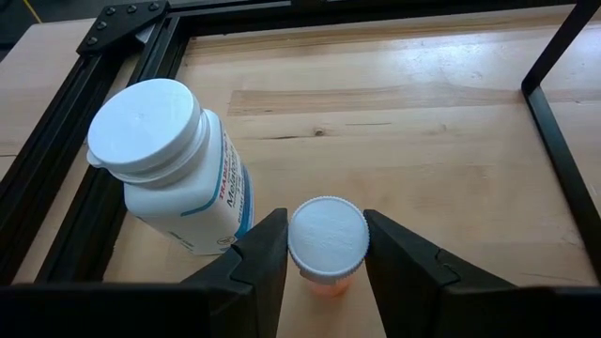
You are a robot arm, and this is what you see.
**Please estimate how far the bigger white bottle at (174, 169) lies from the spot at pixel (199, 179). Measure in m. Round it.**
0.01

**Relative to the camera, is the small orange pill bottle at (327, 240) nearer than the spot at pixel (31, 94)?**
yes

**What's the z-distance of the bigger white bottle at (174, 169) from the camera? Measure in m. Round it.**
0.11

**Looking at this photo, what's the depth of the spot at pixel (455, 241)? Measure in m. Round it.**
0.15

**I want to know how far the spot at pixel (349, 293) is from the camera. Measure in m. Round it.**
0.15

